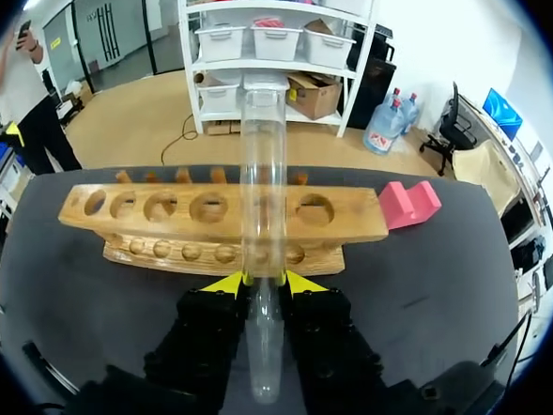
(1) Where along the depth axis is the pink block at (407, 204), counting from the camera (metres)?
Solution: The camera is 0.181 m from the pink block at (407, 204).
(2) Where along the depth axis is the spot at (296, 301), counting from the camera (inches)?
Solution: About 3.0 in from the camera.
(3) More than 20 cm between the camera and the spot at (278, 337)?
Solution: Nope.
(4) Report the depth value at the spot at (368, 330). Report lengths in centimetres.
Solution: Around 14.7 cm.
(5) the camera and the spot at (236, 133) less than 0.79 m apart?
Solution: Nope.
